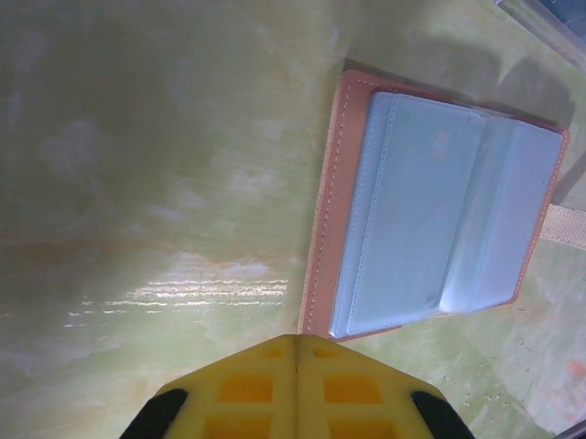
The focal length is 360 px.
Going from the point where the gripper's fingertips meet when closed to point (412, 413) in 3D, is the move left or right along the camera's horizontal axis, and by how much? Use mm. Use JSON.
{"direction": "right", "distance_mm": 18}

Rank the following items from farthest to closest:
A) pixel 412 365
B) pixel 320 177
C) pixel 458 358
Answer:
pixel 458 358 > pixel 412 365 > pixel 320 177

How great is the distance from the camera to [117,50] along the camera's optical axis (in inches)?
3.48

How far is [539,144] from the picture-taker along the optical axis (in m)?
0.174

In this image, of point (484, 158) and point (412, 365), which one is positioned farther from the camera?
point (412, 365)

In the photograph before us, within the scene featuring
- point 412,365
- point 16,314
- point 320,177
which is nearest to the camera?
point 16,314

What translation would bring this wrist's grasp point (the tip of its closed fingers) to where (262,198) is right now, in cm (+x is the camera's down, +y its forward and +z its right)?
(-3.7, 2.5, -1.1)

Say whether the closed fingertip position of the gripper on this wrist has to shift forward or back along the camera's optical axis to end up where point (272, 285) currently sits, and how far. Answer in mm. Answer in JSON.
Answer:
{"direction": "forward", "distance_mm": 38}

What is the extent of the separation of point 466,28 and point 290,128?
89 mm

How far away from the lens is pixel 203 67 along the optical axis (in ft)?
0.326

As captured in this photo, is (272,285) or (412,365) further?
(412,365)

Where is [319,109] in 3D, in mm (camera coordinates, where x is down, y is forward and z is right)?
(-37, 121, 9)

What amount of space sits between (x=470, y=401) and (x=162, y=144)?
0.859ft

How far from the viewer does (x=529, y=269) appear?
234 mm

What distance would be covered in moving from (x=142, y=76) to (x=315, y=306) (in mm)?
100

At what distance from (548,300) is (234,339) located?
0.817 ft

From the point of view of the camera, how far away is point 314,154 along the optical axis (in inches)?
4.95

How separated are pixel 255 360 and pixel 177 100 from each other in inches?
2.79

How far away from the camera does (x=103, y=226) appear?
98 millimetres

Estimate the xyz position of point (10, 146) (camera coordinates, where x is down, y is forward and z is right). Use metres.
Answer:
(-0.017, 0.083, -0.066)

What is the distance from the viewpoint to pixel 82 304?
0.102 m

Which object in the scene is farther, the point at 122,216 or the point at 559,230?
the point at 559,230

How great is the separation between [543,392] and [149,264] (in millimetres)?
367

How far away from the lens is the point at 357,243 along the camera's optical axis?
13.8 cm

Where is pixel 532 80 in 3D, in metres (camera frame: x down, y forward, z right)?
(-0.069, 0.177, 0.119)

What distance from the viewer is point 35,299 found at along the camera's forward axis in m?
0.095

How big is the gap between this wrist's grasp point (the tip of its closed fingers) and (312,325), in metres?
0.051
